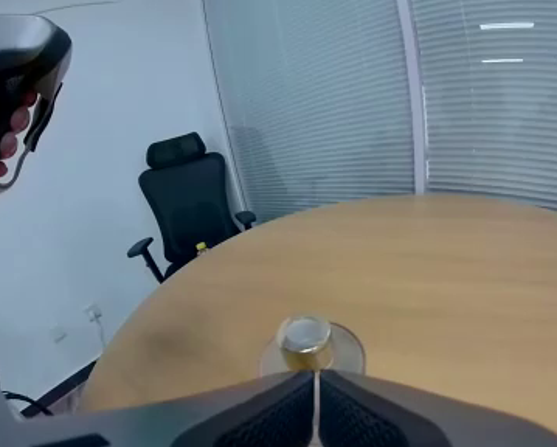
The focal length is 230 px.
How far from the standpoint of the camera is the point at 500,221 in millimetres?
386

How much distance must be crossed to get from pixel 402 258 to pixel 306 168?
0.805 metres

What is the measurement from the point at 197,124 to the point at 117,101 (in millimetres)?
519

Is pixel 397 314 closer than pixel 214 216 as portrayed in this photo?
Yes

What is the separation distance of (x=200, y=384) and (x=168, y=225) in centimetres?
133.8

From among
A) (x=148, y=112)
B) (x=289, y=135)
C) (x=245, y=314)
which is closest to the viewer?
(x=245, y=314)

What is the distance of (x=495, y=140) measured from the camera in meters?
0.500

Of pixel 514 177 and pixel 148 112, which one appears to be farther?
pixel 148 112

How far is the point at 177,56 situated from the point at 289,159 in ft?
3.630

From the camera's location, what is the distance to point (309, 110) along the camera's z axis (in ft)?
3.141

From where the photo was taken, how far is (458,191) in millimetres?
631

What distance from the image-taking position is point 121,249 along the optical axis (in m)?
1.326

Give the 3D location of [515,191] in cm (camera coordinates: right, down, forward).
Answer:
(69.1, -12.1, 48.9)

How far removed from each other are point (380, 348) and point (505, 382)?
12.0cm

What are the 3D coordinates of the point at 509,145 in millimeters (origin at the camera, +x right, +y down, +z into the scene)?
(643, -253, 472)

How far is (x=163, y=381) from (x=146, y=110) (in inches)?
61.97

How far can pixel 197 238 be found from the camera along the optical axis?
56.51 inches

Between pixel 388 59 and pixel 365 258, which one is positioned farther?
pixel 388 59

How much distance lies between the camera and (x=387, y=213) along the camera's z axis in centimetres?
56.5

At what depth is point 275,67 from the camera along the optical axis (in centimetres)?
99.8

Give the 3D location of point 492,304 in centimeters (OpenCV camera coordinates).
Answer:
(24.7, 8.9, 19.3)

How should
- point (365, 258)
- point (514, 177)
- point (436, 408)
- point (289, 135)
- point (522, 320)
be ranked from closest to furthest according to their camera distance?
point (436, 408) < point (522, 320) < point (365, 258) < point (514, 177) < point (289, 135)

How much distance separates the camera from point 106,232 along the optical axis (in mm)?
1268
